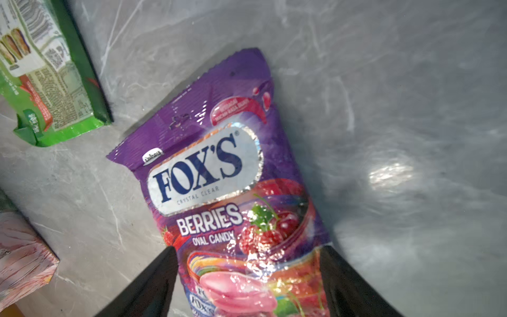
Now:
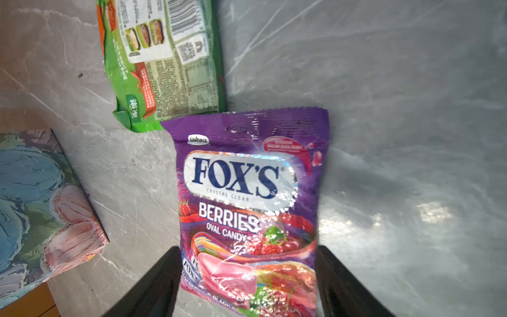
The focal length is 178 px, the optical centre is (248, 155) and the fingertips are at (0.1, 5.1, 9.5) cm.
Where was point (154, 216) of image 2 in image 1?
[87, 226]
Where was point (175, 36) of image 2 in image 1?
[38, 44]
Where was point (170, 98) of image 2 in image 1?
[61, 107]
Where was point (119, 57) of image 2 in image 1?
[2, 72]
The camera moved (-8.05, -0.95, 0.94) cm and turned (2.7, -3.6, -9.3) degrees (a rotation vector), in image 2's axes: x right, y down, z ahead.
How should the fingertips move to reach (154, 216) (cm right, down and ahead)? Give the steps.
Match in image 1: (87, 226)
Lens distortion: small
Corrected for the turn = (87, 226) rotated by (-2.7, 3.6, 9.3) degrees = (94, 206)
Parallax in x = 94 - 154 = -60 px
Pixels from centre = 94 - 248 = -154 px
Depth = (focal length * move right - pixels from centre * move ahead) / parallax = (178 * (-8.05) - (-154) * 0.94) / (-60) = (-1432.9 - (-144.76)) / (-60) = -1288.14 / (-60) = 21.5 cm
Right of the camera ≈ -11.3 cm
Down from the camera ≈ 6.9 cm
Offset = (right, down, depth) - fingertips = (-11.3, 6.9, 21.5) - (0.1, 5.1, 9.5) = (-11.4, 1.8, 12.0) cm
Would closing now pinch that exact spot? no
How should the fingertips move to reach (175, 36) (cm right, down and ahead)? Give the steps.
Match in image 1: (38, 44)
Lens distortion: small
Corrected for the turn = (38, 44) rotated by (-2.7, 3.6, 9.3) degrees = (86, 34)
Parallax in x = 86 - 175 = -89 px
Pixels from centre = 86 - 248 = -162 px
Depth = (focal length * move right - pixels from centre * move ahead) / parallax = (178 * (-8.05) - (-162) * 0.94) / (-89) = (-1432.9 - (-152.28)) / (-89) = -1280.62 / (-89) = 14.4 cm
Right of the camera ≈ -5.8 cm
Down from the camera ≈ -8.9 cm
Offset = (right, down, depth) - fingertips = (-5.8, -8.9, 14.4) - (0.1, 5.1, 9.5) = (-5.9, -14.0, 4.9) cm
Would closing now pinch that exact spot? no
